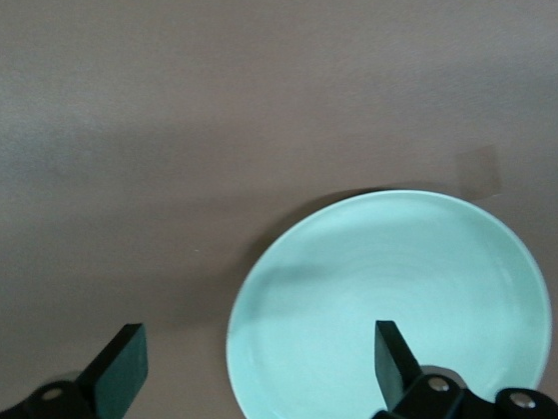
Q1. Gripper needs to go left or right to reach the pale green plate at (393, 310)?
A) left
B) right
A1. B

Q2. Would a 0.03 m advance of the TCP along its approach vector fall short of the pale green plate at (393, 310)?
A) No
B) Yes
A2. B

